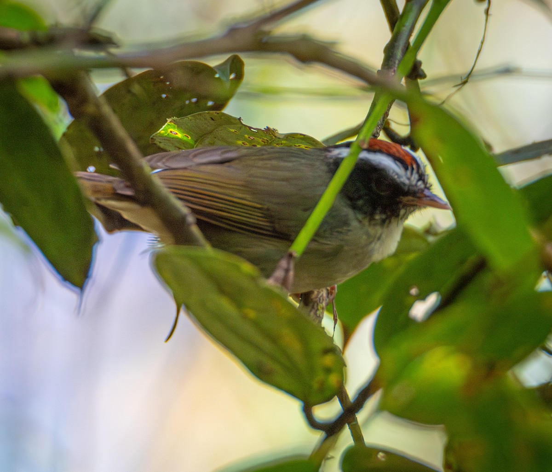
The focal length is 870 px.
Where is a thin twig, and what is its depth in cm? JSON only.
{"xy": [343, 416], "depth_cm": 25.9}
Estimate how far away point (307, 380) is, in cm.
26.5
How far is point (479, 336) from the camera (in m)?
0.23
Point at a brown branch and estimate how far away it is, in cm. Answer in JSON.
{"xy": [127, 156], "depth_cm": 26.7}
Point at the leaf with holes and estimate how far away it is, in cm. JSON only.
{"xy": [253, 320], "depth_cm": 25.3}
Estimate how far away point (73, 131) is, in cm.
39.3
